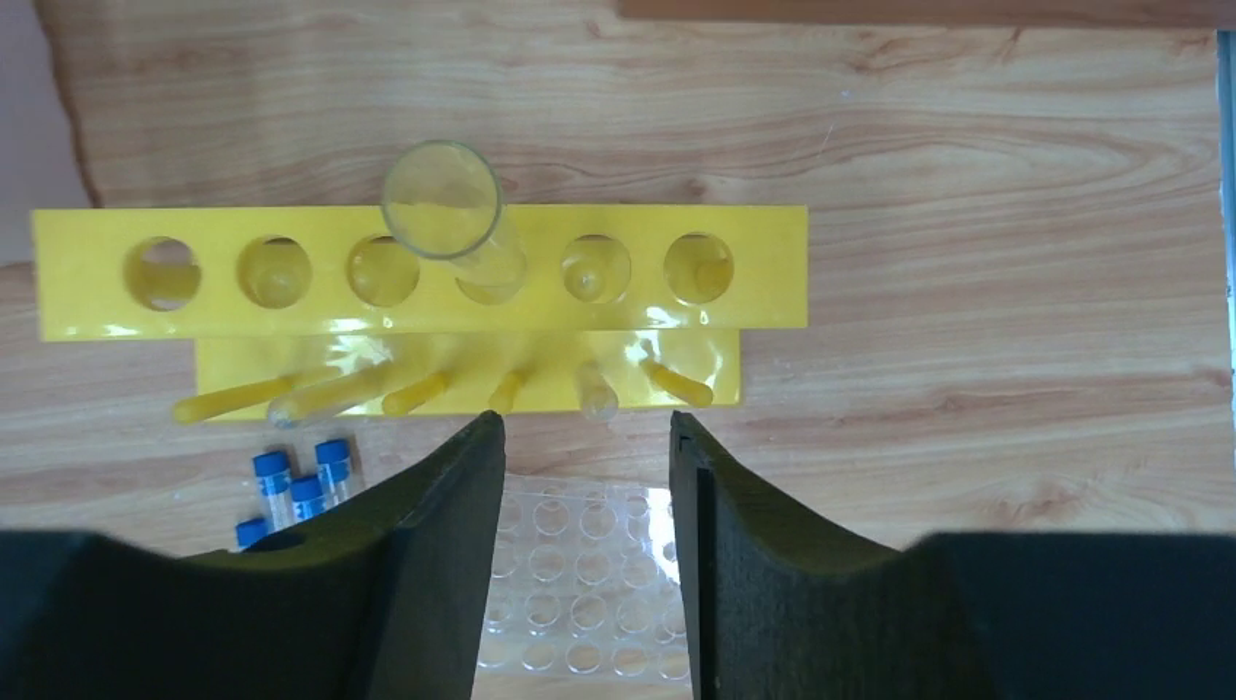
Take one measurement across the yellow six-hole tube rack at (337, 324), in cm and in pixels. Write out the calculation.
Real size ≈ 22.7 cm
Edges: (42, 317), (807, 312)
Size in pixels = √((807 - 42)² + (317 - 312)²) = 765 px
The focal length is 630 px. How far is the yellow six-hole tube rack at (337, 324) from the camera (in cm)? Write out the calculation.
Distance from the camera = focal length × real size / size in pixels = 630 × 22.7 / 765 = 18.7 cm
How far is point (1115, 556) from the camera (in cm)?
3.3
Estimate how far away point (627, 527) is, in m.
0.286
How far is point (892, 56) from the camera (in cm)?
28.8
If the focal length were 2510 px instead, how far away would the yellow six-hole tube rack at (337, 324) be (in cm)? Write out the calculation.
Distance from the camera = focal length × real size / size in pixels = 2510 × 22.7 / 765 = 74.5 cm
